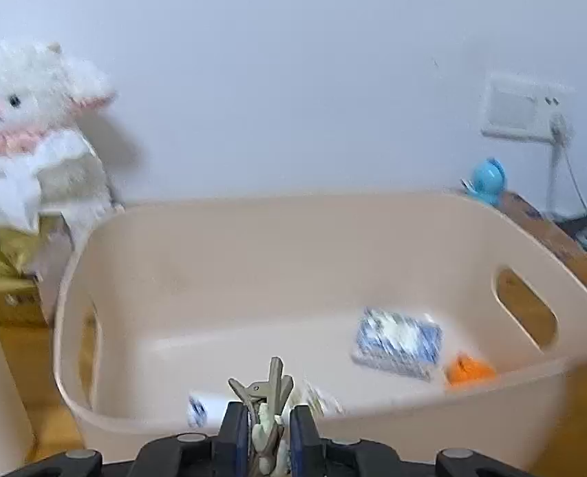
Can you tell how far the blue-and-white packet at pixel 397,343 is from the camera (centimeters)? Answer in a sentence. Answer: I'd estimate 37.2cm.
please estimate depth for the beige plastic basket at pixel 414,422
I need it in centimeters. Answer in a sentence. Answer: The depth is 20.2cm.
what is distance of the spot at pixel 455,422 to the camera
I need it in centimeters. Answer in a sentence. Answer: I'd estimate 21.0cm.
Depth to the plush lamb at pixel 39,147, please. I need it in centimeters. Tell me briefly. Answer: About 43.9cm from the camera.
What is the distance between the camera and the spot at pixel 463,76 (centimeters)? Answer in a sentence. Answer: It's about 64.4cm away.
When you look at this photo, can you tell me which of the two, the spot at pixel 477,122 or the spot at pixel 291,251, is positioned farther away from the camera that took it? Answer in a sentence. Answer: That's the spot at pixel 477,122.
